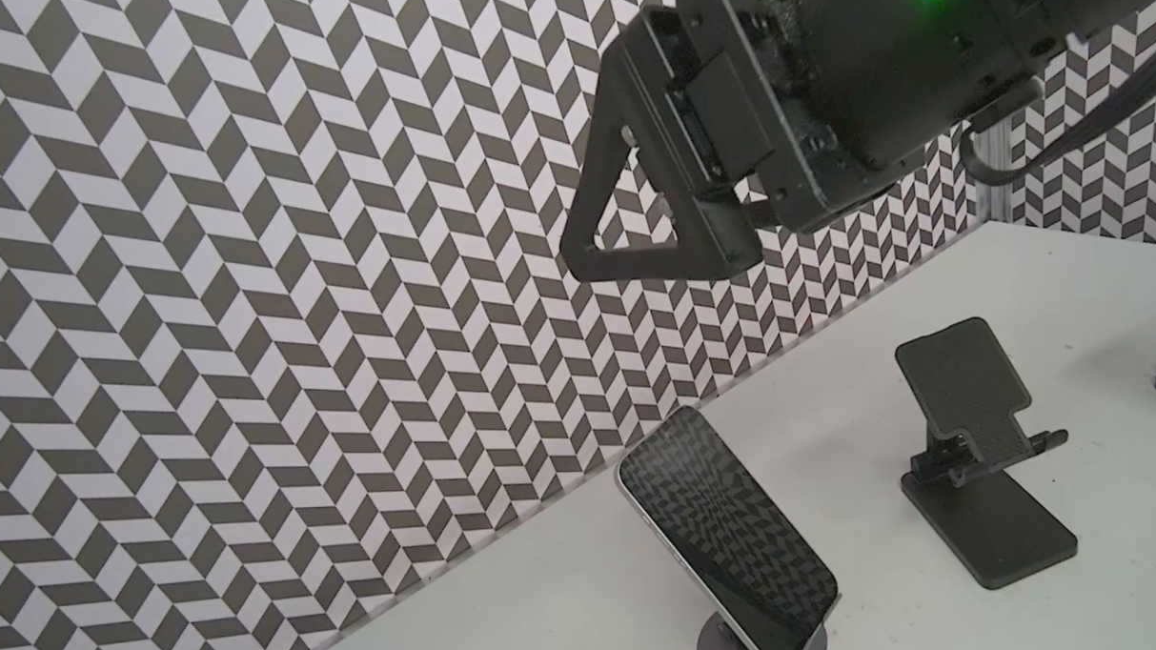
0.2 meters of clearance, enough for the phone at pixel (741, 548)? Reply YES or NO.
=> YES
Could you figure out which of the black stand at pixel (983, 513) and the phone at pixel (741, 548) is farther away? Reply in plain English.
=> It would be the black stand.
